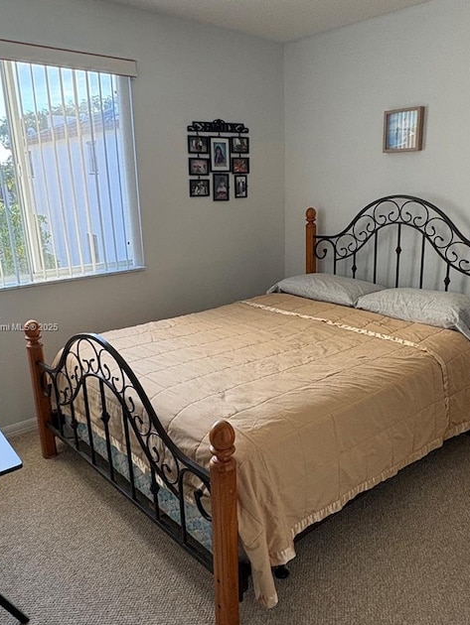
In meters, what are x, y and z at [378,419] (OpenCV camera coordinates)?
(0.61, 0.46, 2.11)

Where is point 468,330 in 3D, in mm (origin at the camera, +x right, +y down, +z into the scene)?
(1297, 103, 2754)

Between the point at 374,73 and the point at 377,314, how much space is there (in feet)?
5.65

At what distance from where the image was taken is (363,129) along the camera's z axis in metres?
3.67

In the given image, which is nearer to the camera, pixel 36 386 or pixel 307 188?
pixel 36 386

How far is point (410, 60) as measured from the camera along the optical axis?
3.30m

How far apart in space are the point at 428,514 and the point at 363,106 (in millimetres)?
2776

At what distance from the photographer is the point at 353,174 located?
12.4 feet

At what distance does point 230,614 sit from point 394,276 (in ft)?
8.63

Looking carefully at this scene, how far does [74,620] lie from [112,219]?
241cm

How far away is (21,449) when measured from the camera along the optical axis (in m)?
2.96

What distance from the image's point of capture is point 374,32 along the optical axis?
11.4 feet

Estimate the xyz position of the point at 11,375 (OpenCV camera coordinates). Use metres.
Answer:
(-1.39, 0.39, 3.14)

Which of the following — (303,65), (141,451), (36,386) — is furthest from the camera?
(303,65)

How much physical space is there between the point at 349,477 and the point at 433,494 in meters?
0.70

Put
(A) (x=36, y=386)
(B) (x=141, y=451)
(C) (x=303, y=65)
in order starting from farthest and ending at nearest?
(C) (x=303, y=65) > (A) (x=36, y=386) > (B) (x=141, y=451)

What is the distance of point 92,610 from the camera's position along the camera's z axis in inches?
72.0

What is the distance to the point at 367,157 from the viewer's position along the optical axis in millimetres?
3678

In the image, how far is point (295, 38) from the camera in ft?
13.0

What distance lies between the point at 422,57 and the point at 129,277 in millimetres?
2410

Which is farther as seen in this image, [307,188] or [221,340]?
[307,188]

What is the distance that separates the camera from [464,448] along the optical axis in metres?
2.79

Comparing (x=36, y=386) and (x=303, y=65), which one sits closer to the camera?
(x=36, y=386)
